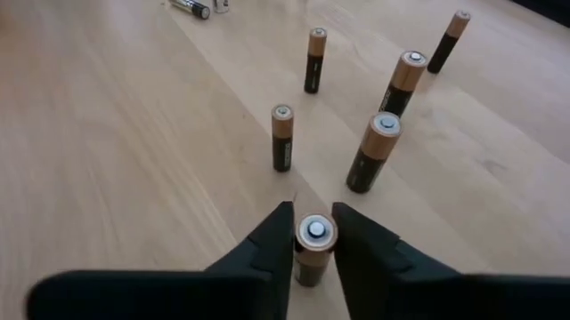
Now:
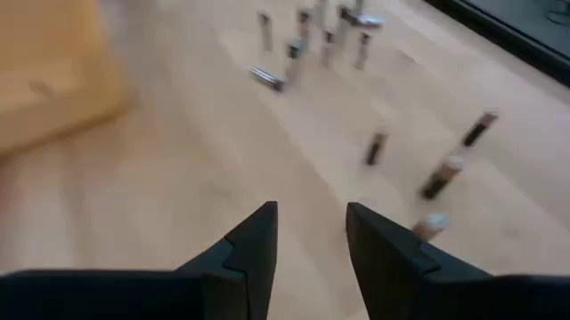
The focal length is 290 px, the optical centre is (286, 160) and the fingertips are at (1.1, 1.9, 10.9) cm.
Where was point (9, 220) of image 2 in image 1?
out of view
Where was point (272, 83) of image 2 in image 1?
[191, 7]
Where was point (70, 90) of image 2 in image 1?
out of view
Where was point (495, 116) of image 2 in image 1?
[465, 22]
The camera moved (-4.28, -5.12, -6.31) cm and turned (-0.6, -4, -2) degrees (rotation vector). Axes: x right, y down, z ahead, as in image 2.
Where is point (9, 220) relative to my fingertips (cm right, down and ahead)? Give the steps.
Match in image 1: out of view, so can't triangulate
Depth by eye ≈ 22.9 cm
Right of the camera ≈ -22.2 cm
Down from the camera ≈ 4.8 cm
From the fingertips = (right, down, depth) − fingertips = (-22.2, 4.8, 22.9) − (1.1, 1.9, 10.9) = (-23.3, 2.9, 12.0) cm
Is that point where the fingertips would close? no
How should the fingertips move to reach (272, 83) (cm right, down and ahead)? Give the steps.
Match in image 1: (191, 7)
Lens distortion: small
Without the rotation = (191, 7) rotated by (0.6, 4, 2) degrees = (218, 3)
Disparity in y = 3 − 83 = -80 px
Pixels from centre = 3 − 160 = -157 px
Depth = (focal length × move down − pixels from centre × move ahead) ÷ disparity = (290 × (-5.12) − (-157) × (-6.31)) ÷ (-80) = (-1484.8 − 990.67) ÷ (-80) = -2475.47 ÷ (-80) = 30.9 cm
Right of the camera = (x − centre x) × depth ÷ focal length = (272 − 286) × 30.9 ÷ 290 = -1.5 cm
Down from the camera = (y − centre y) × depth ÷ focal length = (83 − 160) × 30.9 ÷ 290 = -8.2 cm
From the fingertips = (right, down, depth) − fingertips = (-1.5, -8.2, 30.9) − (1.1, 1.9, 10.9) = (-2.6, -10.1, 20.0) cm
Is that point where the fingertips would close? no
